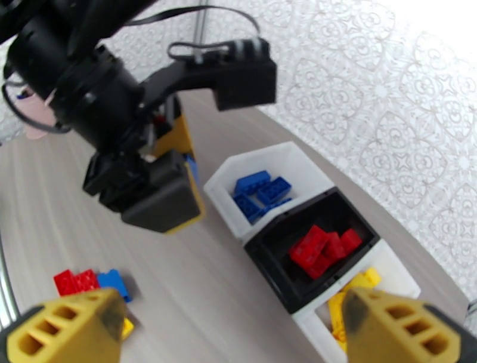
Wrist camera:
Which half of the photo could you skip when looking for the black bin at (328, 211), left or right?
left
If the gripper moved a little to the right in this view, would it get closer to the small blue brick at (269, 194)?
yes
